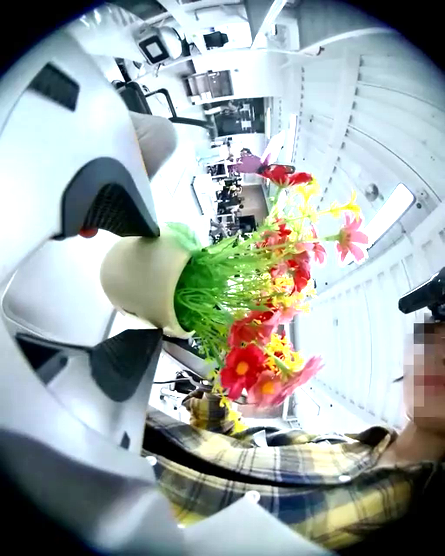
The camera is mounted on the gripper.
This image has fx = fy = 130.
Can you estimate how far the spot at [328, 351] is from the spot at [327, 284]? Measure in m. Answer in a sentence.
The real-world distance between the spot at [327, 284] and the spot at [328, 351] is approximately 1.44 meters.
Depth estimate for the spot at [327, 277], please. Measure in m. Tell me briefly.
The depth of the spot at [327, 277] is 2.48 meters.
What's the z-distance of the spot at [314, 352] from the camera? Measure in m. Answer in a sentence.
The range from the camera to the spot at [314, 352] is 2.62 meters.
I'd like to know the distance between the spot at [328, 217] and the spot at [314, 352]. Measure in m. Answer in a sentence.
Between the spot at [328, 217] and the spot at [314, 352], the distance is 3.19 meters.
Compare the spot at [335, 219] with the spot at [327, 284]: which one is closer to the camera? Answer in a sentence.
Of the spot at [335, 219] and the spot at [327, 284], nearest the camera position is the spot at [335, 219].
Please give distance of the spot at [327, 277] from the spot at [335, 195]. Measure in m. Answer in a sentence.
From the spot at [327, 277] to the spot at [335, 195] it is 1.79 meters.
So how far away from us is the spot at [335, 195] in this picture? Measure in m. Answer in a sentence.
Measured from the camera, the spot at [335, 195] is 1.99 meters away.
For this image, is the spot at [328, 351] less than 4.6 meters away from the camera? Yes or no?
Yes
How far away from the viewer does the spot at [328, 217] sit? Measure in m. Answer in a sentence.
The z-distance from the camera to the spot at [328, 217] is 2.31 meters.
